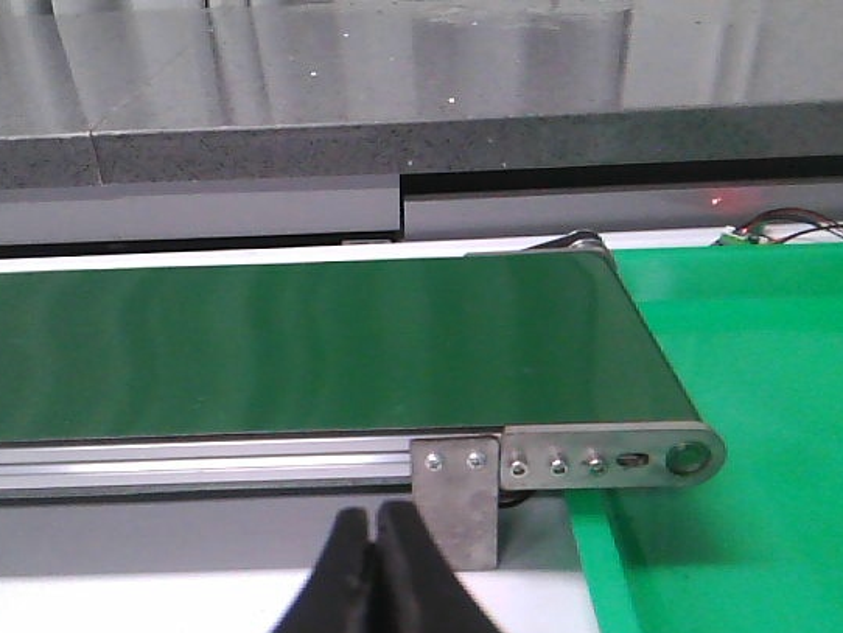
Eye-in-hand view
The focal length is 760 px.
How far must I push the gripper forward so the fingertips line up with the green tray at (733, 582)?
15.5 cm

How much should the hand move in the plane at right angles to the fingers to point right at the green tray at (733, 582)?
right by 13.8 cm, down by 11.8 cm

